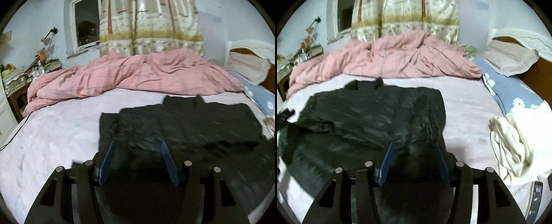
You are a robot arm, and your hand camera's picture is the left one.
**How much farther from the camera is the rumpled pink duvet seen at (137,76) than the bed seen at (51,134)? Reply in plain English.**
224 mm farther.

**How much farther from the camera is point (142,54) than point (91,196)? Reply in plain English.**
572 mm farther.

**How much farther from the camera is point (153,36) than point (180,165)? Reply in plain English.**
785 mm farther.

**How much farther from the camera is point (141,34) than point (137,128)? Reply in plain English.**
616 mm farther.

